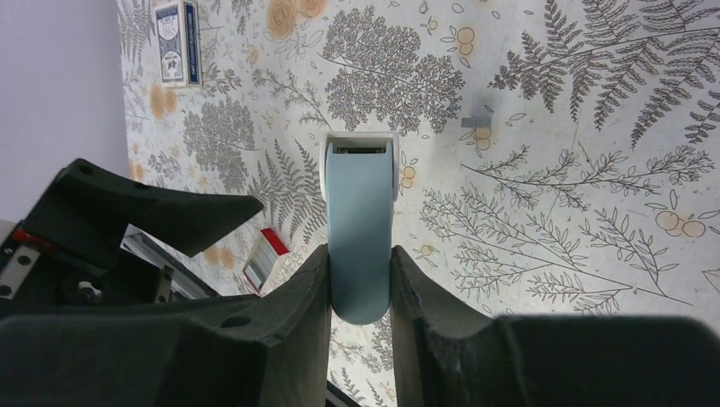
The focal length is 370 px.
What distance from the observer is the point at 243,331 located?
6.6 centimetres

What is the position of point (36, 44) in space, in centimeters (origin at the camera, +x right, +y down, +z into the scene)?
(-46.6, -23.3, 51.9)

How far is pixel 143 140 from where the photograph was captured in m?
0.554

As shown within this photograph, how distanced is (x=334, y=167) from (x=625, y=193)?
0.528 feet

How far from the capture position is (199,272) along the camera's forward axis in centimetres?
51.0

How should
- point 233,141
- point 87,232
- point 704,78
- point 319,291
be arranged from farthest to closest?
point 233,141 → point 87,232 → point 704,78 → point 319,291

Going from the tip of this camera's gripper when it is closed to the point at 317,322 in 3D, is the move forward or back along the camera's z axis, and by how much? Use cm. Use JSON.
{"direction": "back", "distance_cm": 5.6}

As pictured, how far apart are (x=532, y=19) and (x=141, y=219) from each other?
274 millimetres

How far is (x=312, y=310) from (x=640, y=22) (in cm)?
20.3

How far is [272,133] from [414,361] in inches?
12.69

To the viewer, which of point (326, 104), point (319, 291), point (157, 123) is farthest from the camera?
point (157, 123)

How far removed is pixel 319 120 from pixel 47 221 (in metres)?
0.198

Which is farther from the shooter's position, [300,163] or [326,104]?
[300,163]

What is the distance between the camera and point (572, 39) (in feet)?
0.628

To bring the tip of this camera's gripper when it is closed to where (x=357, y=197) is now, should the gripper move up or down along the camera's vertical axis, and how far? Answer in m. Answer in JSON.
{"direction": "up", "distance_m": 0.021}

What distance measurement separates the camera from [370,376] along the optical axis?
13.05 inches

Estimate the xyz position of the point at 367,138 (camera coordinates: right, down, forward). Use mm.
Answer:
(1, -24, 128)

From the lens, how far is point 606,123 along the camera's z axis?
0.189m

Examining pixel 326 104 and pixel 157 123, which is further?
pixel 157 123

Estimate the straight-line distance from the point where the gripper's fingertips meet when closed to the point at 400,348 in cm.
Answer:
5.7

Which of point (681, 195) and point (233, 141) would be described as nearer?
point (681, 195)

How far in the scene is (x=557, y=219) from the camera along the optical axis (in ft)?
0.694

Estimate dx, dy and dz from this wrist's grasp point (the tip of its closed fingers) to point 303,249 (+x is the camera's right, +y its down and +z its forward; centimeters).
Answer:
(-5.8, 2.3, 21.0)

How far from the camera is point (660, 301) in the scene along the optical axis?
187 mm

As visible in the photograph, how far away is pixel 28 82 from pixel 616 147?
2.347 ft

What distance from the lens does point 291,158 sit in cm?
34.7

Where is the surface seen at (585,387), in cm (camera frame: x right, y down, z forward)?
(1.8, 1.5, 2.9)
